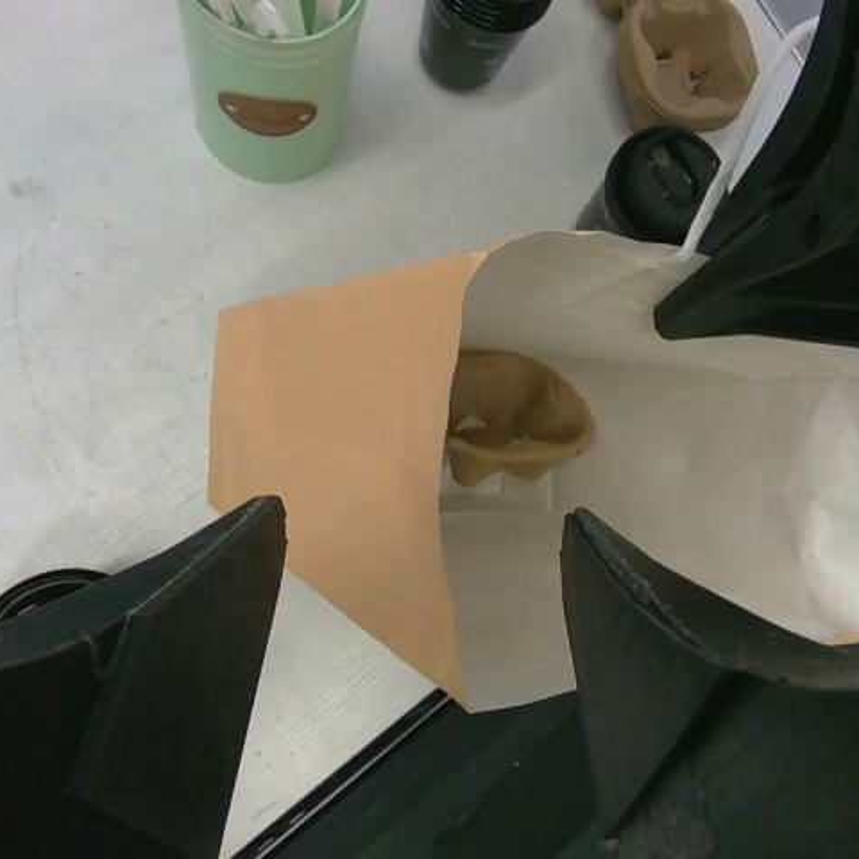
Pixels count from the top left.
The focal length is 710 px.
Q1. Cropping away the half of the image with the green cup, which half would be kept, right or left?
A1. Right

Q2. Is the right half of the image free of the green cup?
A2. Yes

